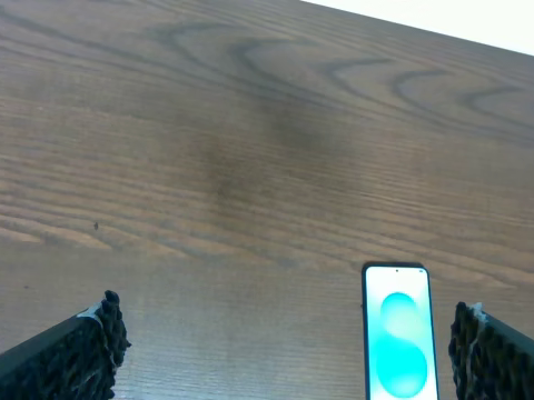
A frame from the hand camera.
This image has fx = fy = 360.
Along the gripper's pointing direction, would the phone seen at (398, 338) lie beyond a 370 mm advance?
No
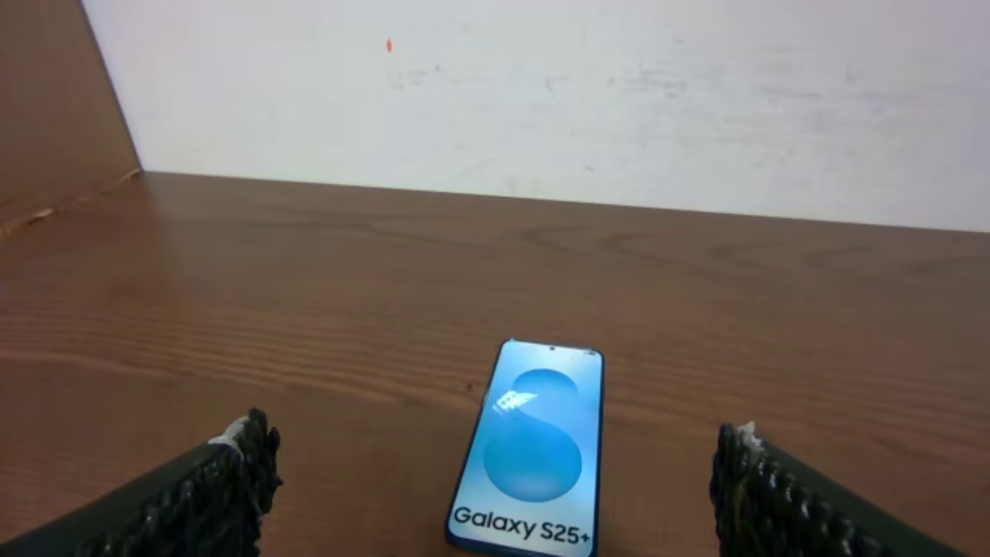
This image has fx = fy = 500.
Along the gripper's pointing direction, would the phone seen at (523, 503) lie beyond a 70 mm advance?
Yes
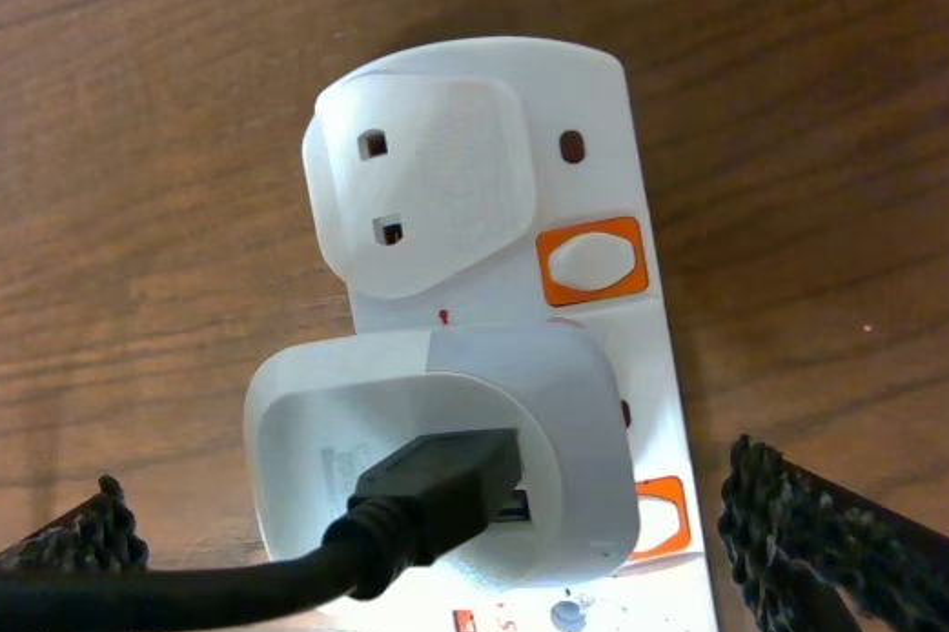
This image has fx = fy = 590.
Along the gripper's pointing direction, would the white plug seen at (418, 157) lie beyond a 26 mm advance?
Yes
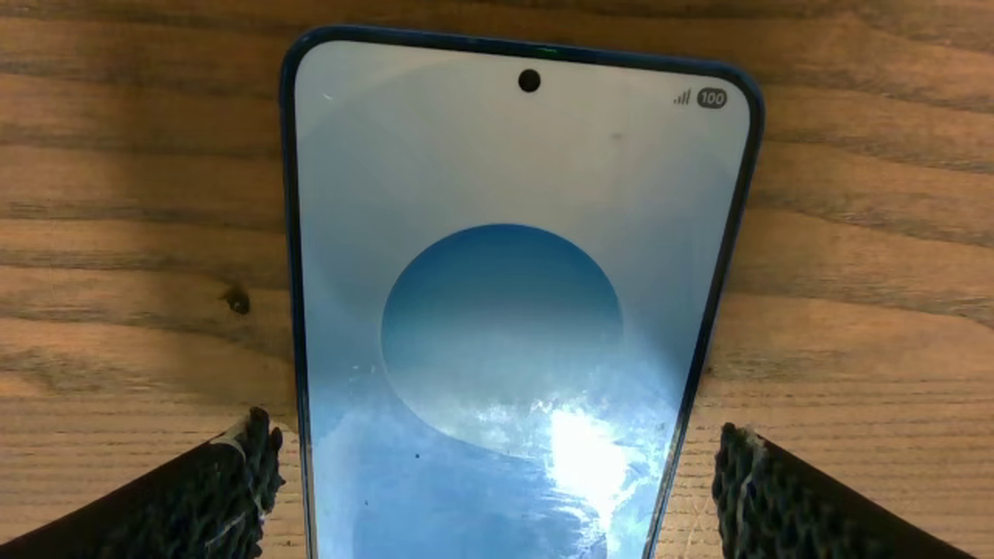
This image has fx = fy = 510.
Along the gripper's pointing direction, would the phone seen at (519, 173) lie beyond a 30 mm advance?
No
